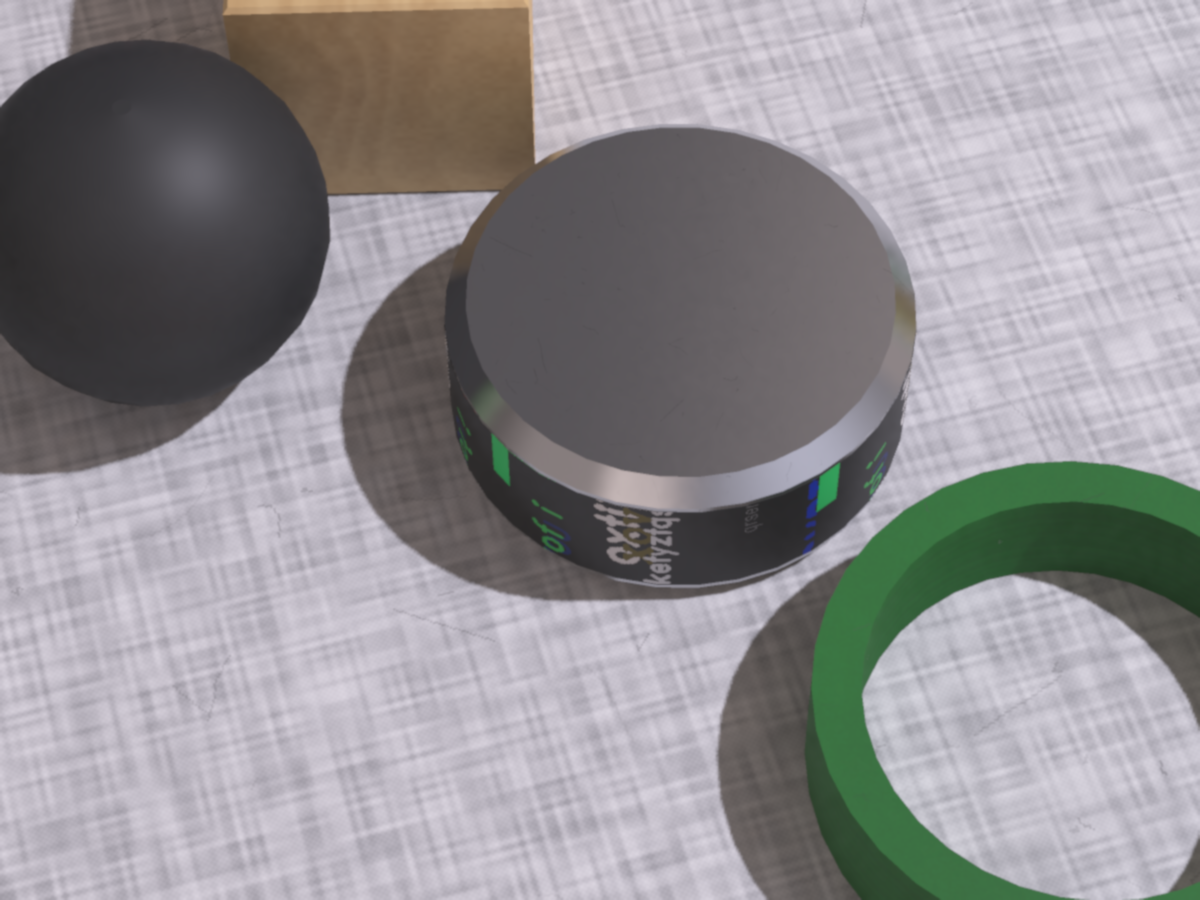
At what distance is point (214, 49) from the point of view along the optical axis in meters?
0.621

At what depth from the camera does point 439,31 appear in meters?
0.560

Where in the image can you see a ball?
[155, 222]

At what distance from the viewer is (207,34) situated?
623 mm

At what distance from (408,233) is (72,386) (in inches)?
3.17

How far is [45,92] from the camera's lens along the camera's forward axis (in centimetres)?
53.5

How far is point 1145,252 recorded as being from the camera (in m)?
0.592

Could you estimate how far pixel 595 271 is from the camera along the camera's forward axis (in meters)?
0.547

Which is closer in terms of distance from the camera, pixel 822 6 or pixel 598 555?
pixel 598 555

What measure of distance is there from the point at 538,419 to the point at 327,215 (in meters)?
0.058

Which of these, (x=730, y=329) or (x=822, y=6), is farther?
(x=822, y=6)

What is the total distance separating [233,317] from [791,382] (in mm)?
99

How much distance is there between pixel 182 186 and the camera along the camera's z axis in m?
0.524

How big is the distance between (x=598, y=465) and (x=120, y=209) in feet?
0.306

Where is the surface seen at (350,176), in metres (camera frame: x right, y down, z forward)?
(-0.049, -0.054, 0.595)

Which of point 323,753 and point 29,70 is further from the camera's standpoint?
point 29,70

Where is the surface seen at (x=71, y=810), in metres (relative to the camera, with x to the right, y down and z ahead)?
(-0.092, 0.063, 0.529)

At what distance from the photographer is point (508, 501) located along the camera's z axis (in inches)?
21.56
